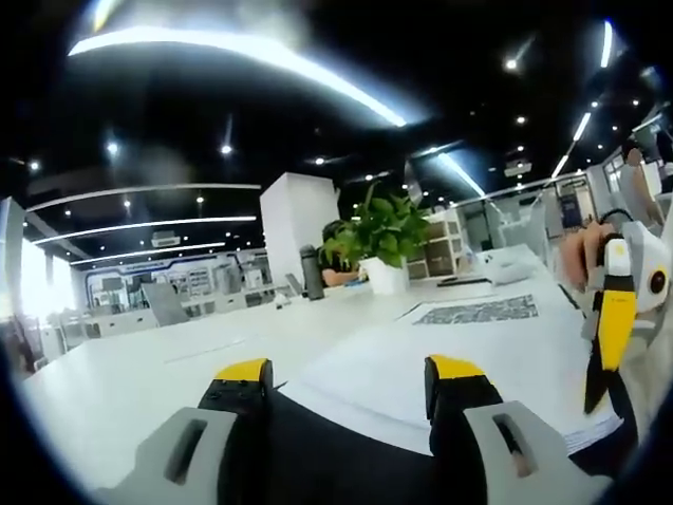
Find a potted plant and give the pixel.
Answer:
(381, 237)

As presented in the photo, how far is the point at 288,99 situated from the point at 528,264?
122.01 inches

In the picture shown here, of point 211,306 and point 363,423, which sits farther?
point 211,306

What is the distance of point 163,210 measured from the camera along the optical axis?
3912 mm

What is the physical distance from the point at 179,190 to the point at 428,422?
15.978 ft

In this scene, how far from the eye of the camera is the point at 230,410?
62mm

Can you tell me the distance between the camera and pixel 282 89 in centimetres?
221.4

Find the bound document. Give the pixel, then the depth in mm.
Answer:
(417, 369), 197 mm

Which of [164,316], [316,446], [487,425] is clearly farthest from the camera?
[164,316]

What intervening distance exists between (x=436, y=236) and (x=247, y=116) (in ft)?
9.83

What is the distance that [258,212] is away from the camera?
17.590ft

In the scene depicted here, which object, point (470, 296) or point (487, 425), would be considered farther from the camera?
point (470, 296)

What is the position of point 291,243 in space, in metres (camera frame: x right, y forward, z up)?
(-0.747, 3.635, 0.148)

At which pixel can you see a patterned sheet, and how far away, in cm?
(474,312), 30.2 cm

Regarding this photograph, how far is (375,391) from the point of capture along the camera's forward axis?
17.7 cm

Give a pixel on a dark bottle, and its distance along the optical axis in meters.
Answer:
[311,268], 0.962 meters

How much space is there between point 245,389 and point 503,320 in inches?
11.99

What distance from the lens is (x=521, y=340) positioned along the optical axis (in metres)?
0.16

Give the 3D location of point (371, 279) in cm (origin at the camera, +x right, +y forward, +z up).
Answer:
(12.6, 80.0, -9.7)

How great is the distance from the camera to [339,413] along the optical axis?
0.15m

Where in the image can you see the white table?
(147,369)

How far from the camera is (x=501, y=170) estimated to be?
427.3 cm
